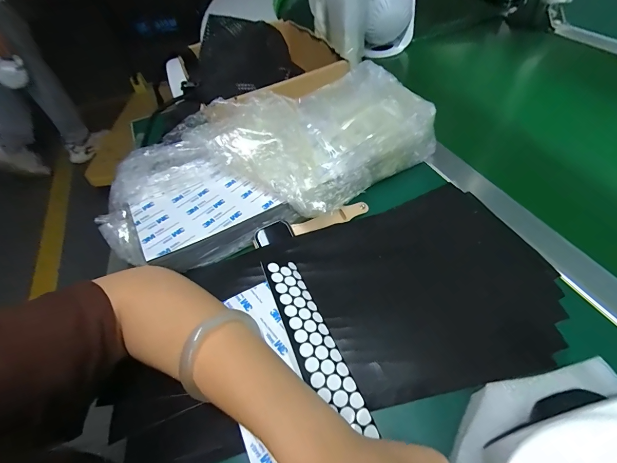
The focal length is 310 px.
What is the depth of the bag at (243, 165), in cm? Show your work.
Opposite edges: (107, 245), (431, 103)
True size ≈ 39.5 cm
Apparent size = √((431 - 107)² + (245 - 103)²) = 354 px
Distance = focal length × true size / apparent size = 310 × 39.5 / 354 = 34.6 cm
